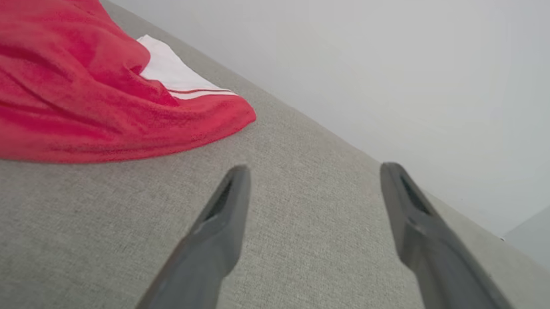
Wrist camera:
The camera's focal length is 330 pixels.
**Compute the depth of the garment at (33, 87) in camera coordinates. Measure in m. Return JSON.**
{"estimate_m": 0.208}

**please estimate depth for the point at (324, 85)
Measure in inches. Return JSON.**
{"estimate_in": 23.0}

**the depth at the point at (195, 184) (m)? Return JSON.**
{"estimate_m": 0.270}

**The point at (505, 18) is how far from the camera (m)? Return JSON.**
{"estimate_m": 0.460}

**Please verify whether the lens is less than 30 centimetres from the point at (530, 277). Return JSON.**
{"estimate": false}

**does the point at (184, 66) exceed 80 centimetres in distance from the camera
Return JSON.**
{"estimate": false}

